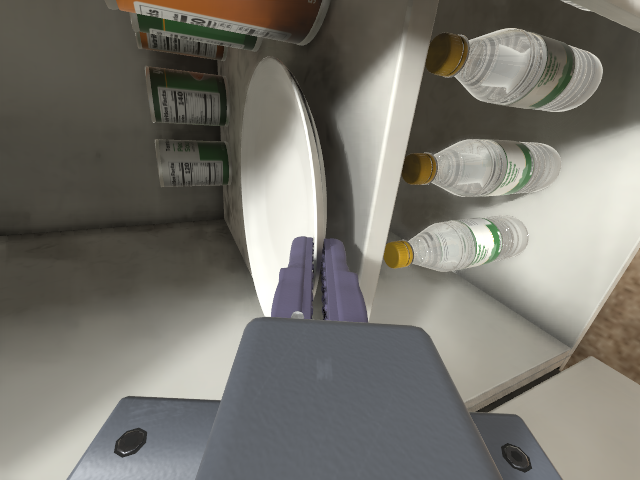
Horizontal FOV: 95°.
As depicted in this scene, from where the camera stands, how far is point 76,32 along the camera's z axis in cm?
42.3

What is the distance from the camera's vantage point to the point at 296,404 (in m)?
0.04

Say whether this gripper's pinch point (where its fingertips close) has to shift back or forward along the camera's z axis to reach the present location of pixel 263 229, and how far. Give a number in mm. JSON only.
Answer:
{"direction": "forward", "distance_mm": 123}

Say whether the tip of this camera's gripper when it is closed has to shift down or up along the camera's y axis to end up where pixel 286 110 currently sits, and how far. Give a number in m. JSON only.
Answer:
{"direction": "up", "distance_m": 0.092}

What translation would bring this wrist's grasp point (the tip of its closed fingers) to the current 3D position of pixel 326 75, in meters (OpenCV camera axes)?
(0.006, -0.110, 0.017)

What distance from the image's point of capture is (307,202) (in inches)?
7.20

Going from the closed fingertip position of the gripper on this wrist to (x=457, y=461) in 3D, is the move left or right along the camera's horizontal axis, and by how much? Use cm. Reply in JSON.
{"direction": "right", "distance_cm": 1.6}

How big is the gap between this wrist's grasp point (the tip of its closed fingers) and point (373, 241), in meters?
0.03

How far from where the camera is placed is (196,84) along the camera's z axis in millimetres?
429

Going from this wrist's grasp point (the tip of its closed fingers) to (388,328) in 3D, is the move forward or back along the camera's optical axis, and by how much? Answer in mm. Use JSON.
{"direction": "back", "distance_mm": 120}

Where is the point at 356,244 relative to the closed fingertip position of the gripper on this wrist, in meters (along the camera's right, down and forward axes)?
(0.023, -0.004, 0.007)

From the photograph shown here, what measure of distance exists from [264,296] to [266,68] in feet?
0.60

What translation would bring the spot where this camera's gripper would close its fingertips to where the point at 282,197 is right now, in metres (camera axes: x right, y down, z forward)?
(-0.028, -0.039, 0.062)

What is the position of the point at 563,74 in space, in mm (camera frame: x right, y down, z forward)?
(239, -162, 289)

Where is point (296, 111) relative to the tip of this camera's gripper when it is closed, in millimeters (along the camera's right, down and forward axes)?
(-12, -81, 4)

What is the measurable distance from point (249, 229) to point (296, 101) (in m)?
0.18

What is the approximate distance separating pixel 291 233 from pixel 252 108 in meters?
0.12

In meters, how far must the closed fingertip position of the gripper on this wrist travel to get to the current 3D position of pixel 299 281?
0.05

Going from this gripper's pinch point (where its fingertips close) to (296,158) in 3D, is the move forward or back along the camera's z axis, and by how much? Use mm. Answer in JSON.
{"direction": "forward", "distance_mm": 26}

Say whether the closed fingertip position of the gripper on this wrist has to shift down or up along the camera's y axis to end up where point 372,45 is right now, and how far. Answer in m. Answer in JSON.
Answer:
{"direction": "up", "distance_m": 0.101}
